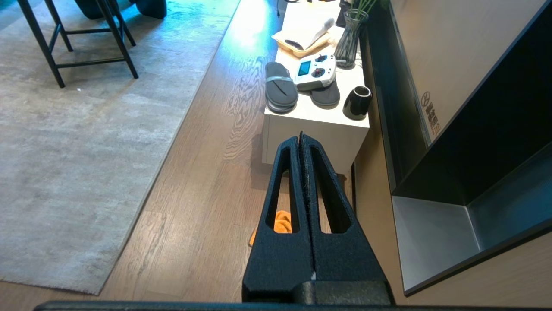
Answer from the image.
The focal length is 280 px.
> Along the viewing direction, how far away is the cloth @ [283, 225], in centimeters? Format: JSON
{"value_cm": 115.5}
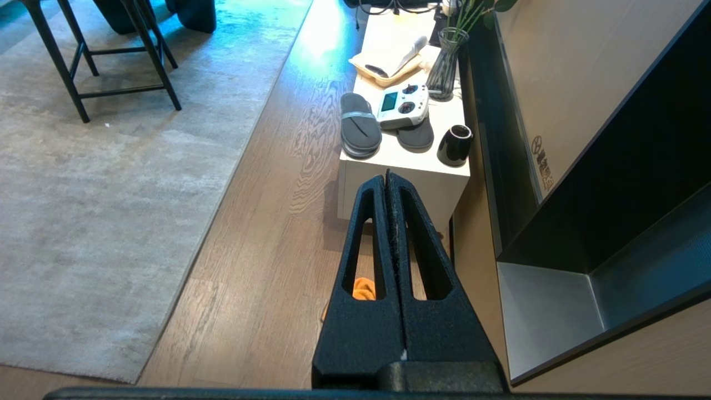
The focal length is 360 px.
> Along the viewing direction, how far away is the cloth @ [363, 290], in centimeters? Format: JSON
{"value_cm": 122.4}
